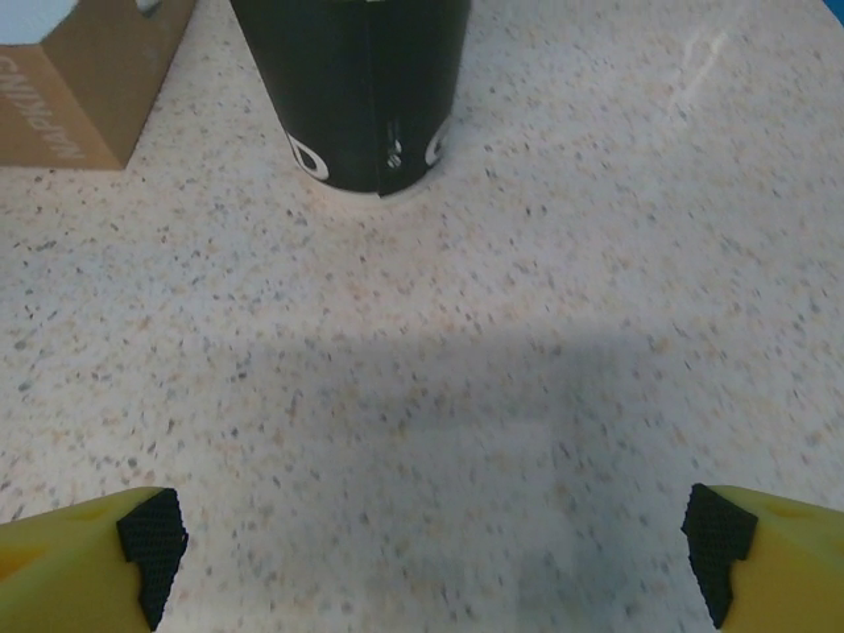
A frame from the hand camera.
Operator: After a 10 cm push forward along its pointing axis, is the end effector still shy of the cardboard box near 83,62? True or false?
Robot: true
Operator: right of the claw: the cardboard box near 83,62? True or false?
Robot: false
